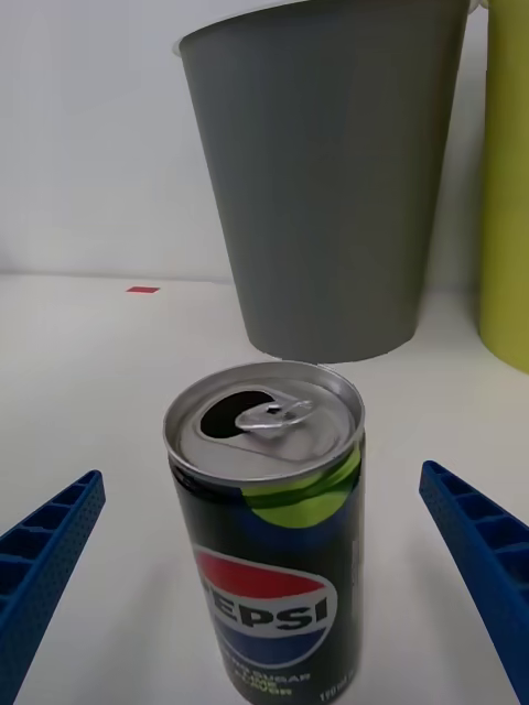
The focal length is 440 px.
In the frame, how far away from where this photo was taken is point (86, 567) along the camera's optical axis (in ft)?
0.642

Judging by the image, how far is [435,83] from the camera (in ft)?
0.854

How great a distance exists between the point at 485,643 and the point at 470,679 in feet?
0.048

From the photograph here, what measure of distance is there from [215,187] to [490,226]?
19.7 centimetres

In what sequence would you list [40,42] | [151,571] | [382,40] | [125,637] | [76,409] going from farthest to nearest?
[40,42], [76,409], [382,40], [151,571], [125,637]

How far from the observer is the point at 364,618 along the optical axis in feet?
0.536

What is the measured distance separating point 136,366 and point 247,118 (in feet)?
0.700

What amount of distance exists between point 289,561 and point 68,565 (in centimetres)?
6.0

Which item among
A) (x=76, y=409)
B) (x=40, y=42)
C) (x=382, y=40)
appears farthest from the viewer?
(x=40, y=42)

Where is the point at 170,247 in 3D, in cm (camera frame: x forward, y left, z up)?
(57.3, 11.9, 14.4)

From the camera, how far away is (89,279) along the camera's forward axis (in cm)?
63.9

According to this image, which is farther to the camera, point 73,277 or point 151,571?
point 73,277

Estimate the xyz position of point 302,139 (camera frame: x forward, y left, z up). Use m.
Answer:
(0.258, -0.025, 0.130)

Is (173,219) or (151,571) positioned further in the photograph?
(173,219)

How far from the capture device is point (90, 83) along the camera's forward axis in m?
0.502

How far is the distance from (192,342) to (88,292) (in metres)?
0.255

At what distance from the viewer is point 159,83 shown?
0.473 meters

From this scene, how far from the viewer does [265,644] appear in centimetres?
11.8

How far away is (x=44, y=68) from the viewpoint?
0.512m

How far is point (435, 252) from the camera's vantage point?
441 millimetres

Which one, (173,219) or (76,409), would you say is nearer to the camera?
(76,409)

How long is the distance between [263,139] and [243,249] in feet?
0.269

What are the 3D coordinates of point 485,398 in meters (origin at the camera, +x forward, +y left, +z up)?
(0.280, -0.147, -0.028)
